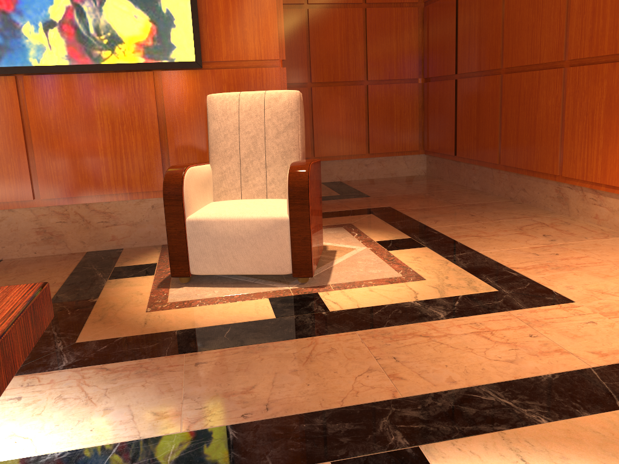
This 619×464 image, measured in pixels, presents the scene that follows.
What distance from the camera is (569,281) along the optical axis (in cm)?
254

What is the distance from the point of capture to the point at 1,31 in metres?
3.07

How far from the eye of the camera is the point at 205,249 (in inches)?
106

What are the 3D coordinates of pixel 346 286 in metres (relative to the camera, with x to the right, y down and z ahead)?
(0.18, 0.37, 2.62)

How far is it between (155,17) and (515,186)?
3.09 meters

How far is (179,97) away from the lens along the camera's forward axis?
339 cm

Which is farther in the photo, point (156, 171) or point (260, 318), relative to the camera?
point (156, 171)

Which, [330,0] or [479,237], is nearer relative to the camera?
[479,237]

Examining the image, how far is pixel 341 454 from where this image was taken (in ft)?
4.53

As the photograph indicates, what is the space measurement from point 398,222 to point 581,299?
5.62ft

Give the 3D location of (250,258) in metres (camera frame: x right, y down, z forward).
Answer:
(-0.29, 0.24, 2.66)

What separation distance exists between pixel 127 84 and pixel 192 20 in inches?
22.1

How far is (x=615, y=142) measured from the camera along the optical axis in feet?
10.8

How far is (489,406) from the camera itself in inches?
61.5

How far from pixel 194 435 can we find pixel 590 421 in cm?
109

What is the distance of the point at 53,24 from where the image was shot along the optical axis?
312 centimetres

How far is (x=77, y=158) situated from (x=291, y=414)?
7.99ft

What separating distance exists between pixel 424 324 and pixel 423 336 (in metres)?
0.11

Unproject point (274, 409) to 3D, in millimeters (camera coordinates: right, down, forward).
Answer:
(-105, 592, 1595)

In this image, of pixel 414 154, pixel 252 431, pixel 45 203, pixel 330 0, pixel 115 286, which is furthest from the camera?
pixel 414 154

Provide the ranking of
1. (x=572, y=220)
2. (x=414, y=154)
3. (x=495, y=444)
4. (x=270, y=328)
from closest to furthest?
(x=495, y=444)
(x=270, y=328)
(x=572, y=220)
(x=414, y=154)

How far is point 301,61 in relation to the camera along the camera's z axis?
5.66 metres

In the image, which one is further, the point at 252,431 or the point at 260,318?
the point at 260,318
